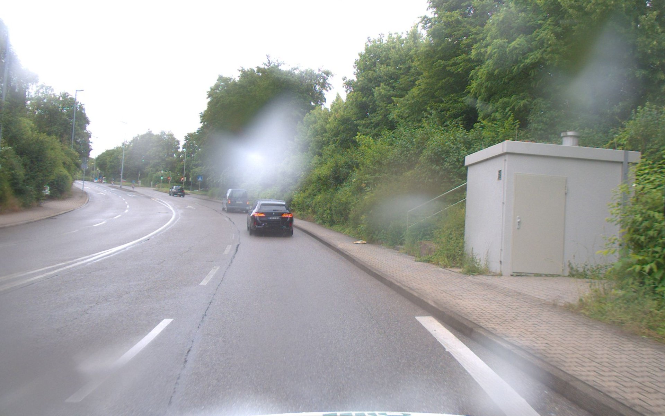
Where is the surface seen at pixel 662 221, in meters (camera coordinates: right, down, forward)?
(3.99, 0.19, 6.88)

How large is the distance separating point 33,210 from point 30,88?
699 cm

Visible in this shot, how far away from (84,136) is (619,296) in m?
61.0

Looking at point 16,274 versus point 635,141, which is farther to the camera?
point 635,141

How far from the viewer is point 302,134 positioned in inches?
2345

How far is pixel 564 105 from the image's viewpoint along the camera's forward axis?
2196 centimetres

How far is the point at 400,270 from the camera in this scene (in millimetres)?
11910

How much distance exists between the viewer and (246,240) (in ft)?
73.5

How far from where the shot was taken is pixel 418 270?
39.7 ft

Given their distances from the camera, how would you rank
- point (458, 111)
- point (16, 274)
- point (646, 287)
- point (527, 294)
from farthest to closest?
point (458, 111) → point (16, 274) → point (527, 294) → point (646, 287)

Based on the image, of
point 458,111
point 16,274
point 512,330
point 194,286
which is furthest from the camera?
point 458,111

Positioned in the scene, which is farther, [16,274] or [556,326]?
[16,274]

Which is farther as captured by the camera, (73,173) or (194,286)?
(73,173)

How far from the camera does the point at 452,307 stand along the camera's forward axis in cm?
763

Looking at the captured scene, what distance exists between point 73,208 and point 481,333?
1554 inches

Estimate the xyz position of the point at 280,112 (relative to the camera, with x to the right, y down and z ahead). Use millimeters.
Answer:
(-7234, -10982, 70140)

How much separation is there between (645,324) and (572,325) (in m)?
0.78

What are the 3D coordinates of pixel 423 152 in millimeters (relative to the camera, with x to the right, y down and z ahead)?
(3405, -1971, 22204)

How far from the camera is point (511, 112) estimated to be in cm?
2300

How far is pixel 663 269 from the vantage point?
22.3 feet

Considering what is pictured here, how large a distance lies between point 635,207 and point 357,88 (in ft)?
111

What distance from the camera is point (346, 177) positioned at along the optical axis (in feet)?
96.2

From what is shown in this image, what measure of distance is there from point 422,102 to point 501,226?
19684mm
